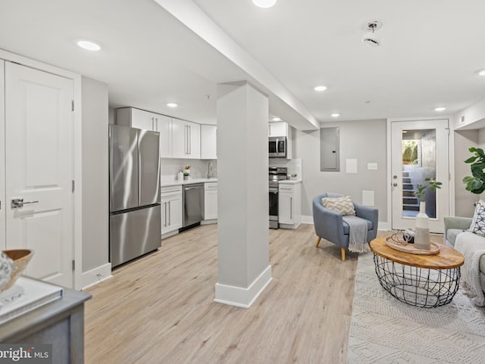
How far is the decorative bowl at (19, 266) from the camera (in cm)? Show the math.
Endpoints: (7, 249), (7, 289)
Real size ≈ 12.5 cm
Apparent size = 289 − 249 = 40 px
Focal length ≈ 260 px
Depth = focal length × real size ÷ apparent size = 260 × 12.5 ÷ 40 = 81.2 cm
